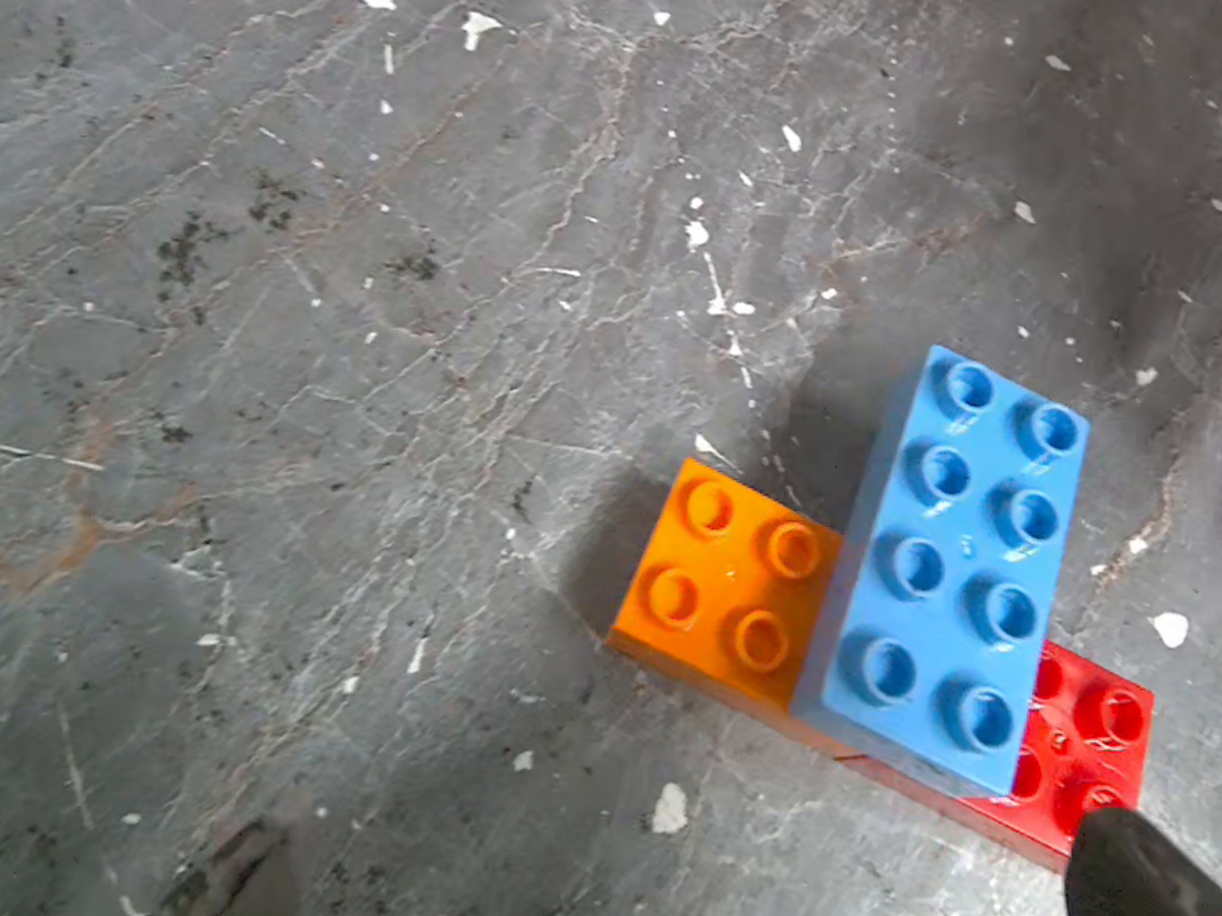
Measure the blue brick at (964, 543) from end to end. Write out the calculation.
Physical span ≈ 6.6 cm
Edge pixels: (894, 767), (1014, 384)
Span in the image = √((1014 − 894)² + (767 − 384)²) = 401 px
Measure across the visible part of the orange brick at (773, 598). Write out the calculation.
Physical span ≈ 3.3 cm
Edge pixels: (723, 699), (811, 522)
Span in the image = √((811 − 723)² + (699 − 522)²) = 198 px
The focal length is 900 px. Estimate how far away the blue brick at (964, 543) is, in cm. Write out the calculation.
Depth = focal length × physical span / span in the image = 900 × 6.6 / 401 = 14.8 cm
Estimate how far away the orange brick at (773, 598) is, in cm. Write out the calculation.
Depth = focal length × physical span / span in the image = 900 × 3.3 / 198 = 15.0 cm
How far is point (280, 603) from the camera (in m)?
0.164
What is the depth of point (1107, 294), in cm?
22.5
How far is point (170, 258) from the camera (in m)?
0.185
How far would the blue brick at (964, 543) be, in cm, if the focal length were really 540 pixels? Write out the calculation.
Depth = focal length × physical span / span in the image = 540 × 6.6 / 401 = 8.9 cm
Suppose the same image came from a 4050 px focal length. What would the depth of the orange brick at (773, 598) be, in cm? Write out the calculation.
Depth = focal length × physical span / span in the image = 4050 × 3.3 / 198 = 67.5 cm
